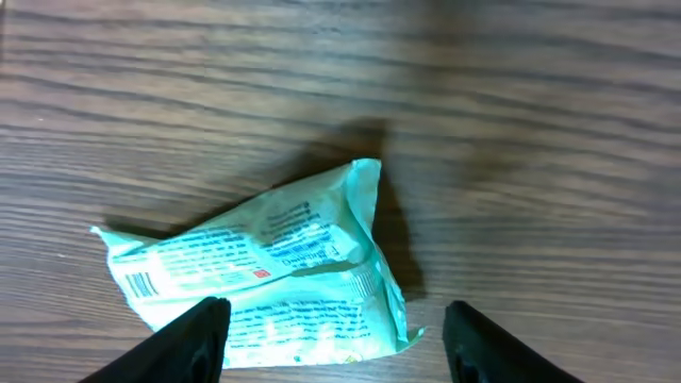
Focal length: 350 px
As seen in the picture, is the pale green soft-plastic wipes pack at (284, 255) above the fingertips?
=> yes
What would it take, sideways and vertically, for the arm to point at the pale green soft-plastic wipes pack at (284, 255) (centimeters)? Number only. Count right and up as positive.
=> (-1.8, 0.3)
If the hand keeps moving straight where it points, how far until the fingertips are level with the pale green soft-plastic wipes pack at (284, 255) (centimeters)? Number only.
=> 2.5
